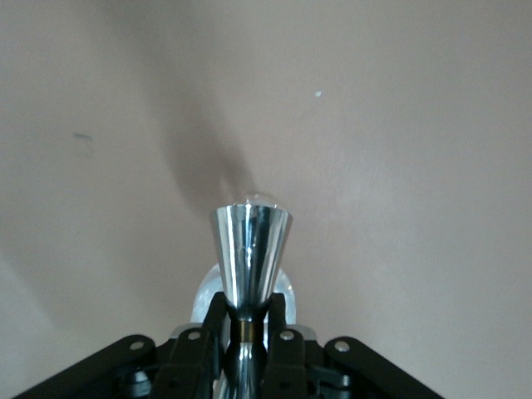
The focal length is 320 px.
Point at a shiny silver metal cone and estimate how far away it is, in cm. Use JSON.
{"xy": [250, 232], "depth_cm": 14.2}
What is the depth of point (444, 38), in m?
0.29
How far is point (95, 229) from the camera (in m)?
0.38
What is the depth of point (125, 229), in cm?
38.2
